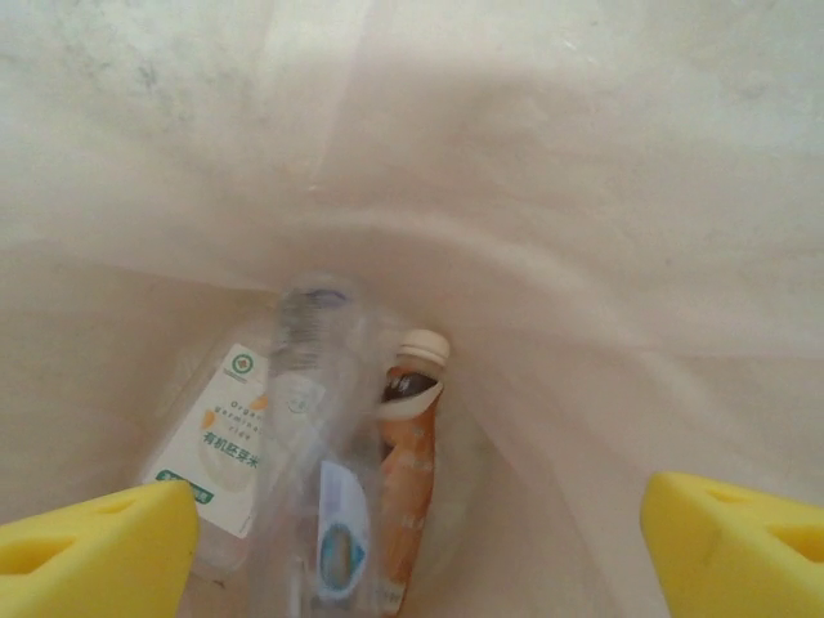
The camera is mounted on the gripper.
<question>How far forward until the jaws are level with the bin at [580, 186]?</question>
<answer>9.5 centimeters in the pointing direction.</answer>
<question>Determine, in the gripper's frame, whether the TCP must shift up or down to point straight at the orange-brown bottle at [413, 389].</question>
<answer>It's down in the gripper's frame.</answer>
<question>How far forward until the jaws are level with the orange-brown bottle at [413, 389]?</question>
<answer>18.3 centimeters in the pointing direction.</answer>
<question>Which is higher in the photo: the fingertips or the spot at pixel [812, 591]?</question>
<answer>In the photo, the fingertips appear higher than the spot at pixel [812, 591].</answer>
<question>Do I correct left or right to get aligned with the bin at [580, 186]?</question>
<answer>Right.</answer>
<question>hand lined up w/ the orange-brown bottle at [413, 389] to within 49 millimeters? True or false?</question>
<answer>False</answer>
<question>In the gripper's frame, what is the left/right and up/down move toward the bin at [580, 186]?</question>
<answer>You'd move 5.3 centimeters right and 3.9 centimeters up.</answer>
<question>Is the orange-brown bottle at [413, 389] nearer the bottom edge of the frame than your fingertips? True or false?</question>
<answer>False.</answer>
